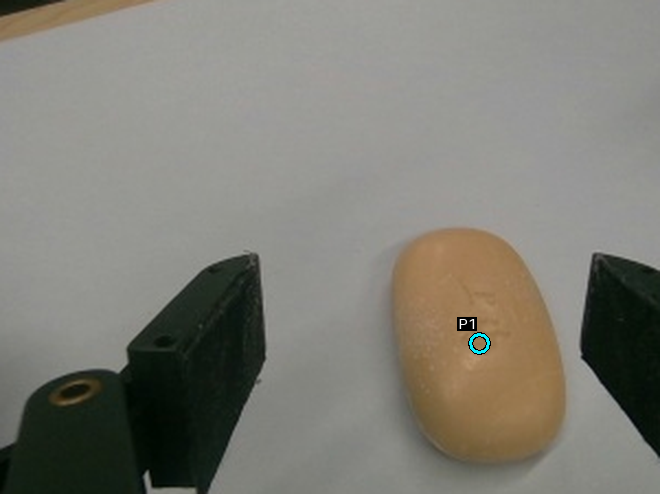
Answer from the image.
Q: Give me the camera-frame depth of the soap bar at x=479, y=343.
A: It's 159 mm away.
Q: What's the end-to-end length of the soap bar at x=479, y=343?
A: I make the soap bar at x=479, y=343 about 87 mm.
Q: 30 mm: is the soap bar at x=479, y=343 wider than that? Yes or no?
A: Yes.
